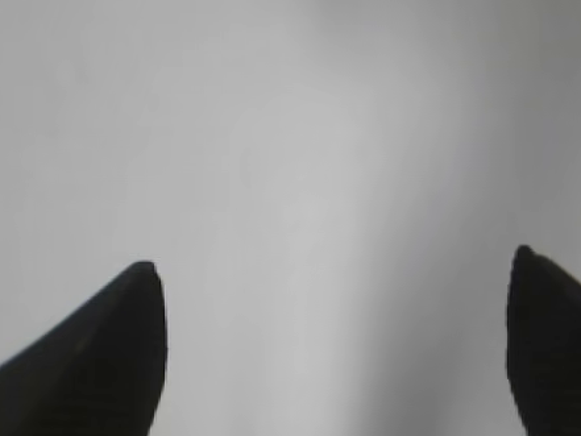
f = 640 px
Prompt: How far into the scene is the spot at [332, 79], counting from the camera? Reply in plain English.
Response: I'd estimate 245 millimeters.

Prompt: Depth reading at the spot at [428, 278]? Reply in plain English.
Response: The depth is 272 millimeters.

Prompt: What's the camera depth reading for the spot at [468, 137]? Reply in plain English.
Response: I'd say 245 millimeters.

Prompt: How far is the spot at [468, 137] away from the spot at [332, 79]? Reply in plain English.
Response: It comes to 57 millimeters.

